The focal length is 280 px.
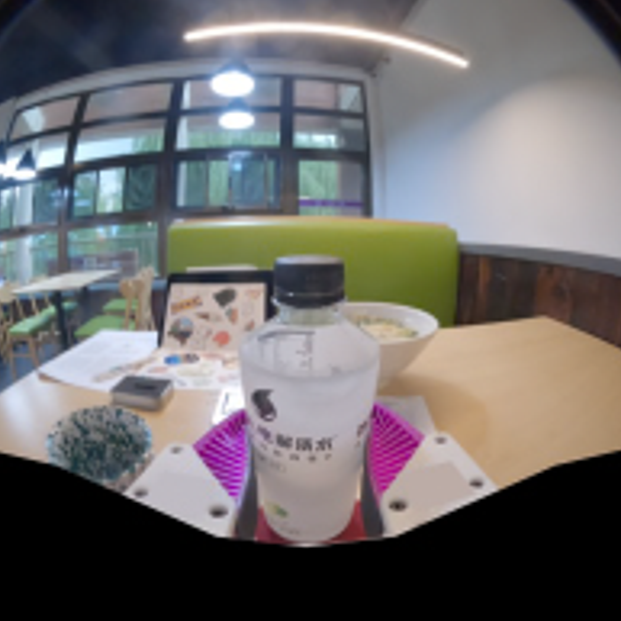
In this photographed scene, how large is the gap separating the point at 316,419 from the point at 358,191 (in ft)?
11.121

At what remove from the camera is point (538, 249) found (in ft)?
2.339

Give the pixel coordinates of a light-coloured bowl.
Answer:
[387, 336]

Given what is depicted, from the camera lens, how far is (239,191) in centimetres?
278.4

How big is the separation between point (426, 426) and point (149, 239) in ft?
10.272

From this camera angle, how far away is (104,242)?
2.456 m

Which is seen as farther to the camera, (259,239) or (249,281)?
(259,239)

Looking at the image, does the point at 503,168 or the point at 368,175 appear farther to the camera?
the point at 368,175

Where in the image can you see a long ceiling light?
(316, 30)

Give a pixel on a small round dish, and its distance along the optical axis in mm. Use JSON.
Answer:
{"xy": [98, 439], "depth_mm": 156}

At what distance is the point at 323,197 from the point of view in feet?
9.937

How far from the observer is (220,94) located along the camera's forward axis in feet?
7.799

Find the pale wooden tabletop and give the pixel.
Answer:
(542,394)

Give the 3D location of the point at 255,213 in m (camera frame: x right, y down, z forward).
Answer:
(-0.597, -1.045, 2.898)

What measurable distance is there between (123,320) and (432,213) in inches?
97.92

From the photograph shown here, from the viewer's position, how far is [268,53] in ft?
6.920

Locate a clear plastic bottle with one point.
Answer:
(307, 403)

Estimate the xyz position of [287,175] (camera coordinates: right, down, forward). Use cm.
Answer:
(-24.9, -149.3, 286.1)

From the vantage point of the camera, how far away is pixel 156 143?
2.341 metres

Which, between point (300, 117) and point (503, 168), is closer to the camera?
point (503, 168)

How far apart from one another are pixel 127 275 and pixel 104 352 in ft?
9.053

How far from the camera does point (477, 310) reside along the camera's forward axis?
42.91 inches
